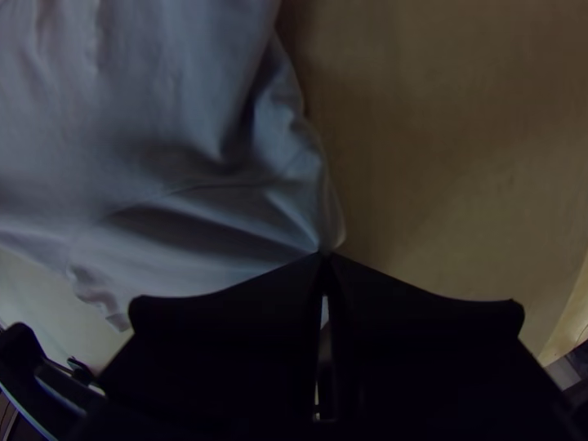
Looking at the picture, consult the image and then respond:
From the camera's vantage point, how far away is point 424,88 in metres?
0.12

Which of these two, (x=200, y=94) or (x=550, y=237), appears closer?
(x=200, y=94)

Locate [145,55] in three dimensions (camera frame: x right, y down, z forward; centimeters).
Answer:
(-8.0, -8.1, 11.2)

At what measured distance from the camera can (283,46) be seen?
0.12 metres

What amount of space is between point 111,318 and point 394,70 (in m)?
0.28

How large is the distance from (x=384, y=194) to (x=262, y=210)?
0.07 m

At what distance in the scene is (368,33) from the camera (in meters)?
0.11

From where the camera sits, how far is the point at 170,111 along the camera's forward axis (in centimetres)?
12.4

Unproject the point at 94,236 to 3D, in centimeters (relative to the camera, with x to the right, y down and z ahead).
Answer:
(-13.5, 1.5, 15.4)

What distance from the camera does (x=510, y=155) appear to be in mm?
136

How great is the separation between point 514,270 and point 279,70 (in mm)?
223

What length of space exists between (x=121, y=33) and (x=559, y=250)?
0.36m

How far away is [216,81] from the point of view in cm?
11.4

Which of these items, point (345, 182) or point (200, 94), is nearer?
point (200, 94)

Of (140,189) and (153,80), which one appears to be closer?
(153,80)

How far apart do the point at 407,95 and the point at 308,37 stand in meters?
0.06

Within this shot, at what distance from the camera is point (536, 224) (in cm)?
15.6

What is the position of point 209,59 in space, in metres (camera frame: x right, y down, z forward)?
(-0.041, -0.073, 0.110)

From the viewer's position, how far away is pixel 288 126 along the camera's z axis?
0.400 ft

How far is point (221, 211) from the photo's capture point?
5.54 inches

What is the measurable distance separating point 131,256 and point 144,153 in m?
0.07
